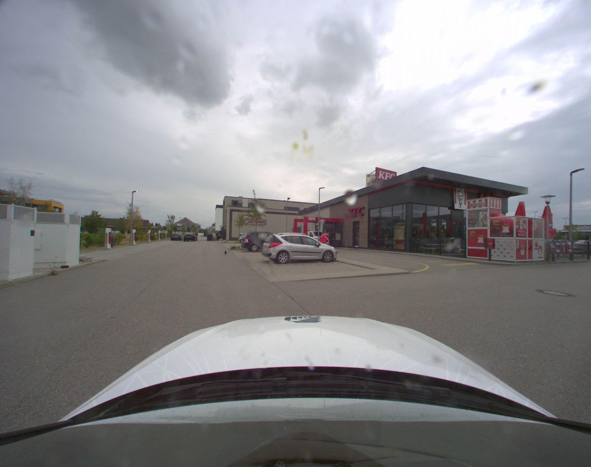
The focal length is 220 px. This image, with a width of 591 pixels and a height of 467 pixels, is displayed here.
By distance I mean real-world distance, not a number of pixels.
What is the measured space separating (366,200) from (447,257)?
10439mm

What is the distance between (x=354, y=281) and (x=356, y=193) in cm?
1875

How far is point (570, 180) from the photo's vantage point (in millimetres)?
14674

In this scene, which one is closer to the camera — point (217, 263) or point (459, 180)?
point (217, 263)

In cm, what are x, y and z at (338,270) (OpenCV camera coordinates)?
(159, 156, 913)

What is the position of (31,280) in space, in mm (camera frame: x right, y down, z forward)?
(-8671, 1543, 7150)

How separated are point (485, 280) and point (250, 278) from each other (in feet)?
26.3

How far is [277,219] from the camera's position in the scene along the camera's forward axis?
161ft

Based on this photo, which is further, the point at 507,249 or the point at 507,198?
the point at 507,198

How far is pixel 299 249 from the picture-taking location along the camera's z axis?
36.7ft

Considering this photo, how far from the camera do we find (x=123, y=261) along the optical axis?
1196 centimetres

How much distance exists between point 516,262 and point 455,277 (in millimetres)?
7169

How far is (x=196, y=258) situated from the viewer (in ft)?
42.3

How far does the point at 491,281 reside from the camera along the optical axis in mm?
7473

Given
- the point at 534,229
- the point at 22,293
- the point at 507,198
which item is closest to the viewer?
the point at 22,293

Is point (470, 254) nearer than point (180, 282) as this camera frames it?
No

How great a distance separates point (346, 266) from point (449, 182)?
1464 centimetres

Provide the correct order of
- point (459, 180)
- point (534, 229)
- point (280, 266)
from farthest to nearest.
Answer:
point (459, 180), point (534, 229), point (280, 266)

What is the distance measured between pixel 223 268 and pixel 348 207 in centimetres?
1961

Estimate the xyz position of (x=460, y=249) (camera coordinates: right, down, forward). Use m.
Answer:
(14.13, 1.46, 19.38)

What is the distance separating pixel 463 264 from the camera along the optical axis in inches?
453

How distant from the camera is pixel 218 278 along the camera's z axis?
7158 millimetres

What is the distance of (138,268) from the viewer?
30.4 feet
